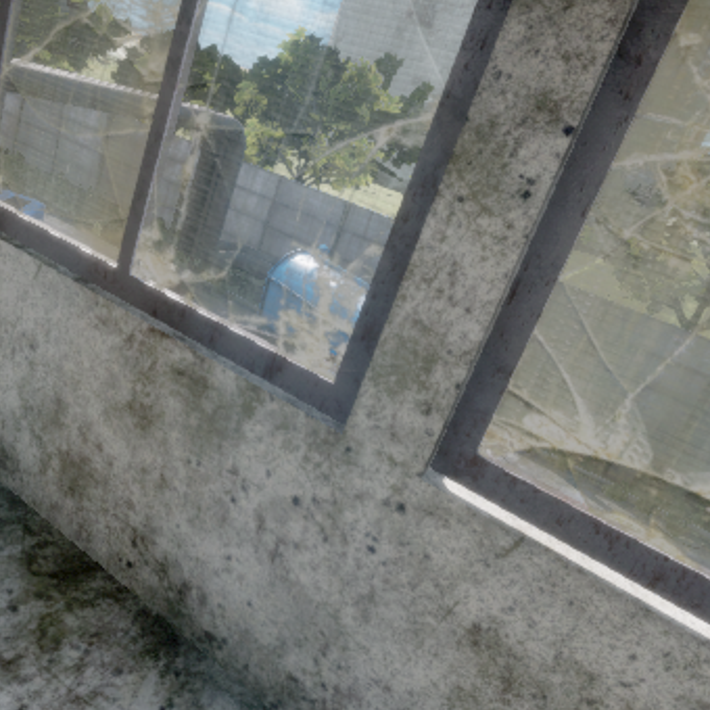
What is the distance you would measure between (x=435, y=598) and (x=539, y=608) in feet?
0.71

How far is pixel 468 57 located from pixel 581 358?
20.5 metres

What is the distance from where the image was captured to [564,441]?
1963cm

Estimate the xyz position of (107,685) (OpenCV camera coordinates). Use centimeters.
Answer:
(-63, 84, 165)

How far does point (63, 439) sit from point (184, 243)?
19019mm

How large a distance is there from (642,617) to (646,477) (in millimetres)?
19380

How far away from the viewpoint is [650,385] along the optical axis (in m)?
20.3

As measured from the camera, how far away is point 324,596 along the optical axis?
168 centimetres

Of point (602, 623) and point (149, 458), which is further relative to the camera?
point (149, 458)

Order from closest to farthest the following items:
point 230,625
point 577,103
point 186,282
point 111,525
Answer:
point 577,103 → point 230,625 → point 111,525 → point 186,282

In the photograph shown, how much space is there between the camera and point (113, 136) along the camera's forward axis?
2656 centimetres

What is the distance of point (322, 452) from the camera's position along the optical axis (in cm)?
162

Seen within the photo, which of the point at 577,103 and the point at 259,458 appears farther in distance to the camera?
the point at 259,458

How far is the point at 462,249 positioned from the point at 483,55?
0.39 metres

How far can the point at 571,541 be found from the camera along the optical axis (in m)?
1.46

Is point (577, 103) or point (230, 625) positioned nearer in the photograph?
point (577, 103)

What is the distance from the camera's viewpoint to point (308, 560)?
169 cm

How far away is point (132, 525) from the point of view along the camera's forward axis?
1921mm

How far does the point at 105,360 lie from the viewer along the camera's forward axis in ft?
6.13

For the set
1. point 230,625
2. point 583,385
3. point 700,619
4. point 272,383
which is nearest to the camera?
point 700,619

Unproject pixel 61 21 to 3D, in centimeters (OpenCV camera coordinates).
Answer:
(-1412, -1606, 2948)

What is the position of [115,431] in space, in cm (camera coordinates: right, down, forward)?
(-71, 22, 189)

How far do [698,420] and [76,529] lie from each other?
67.6ft
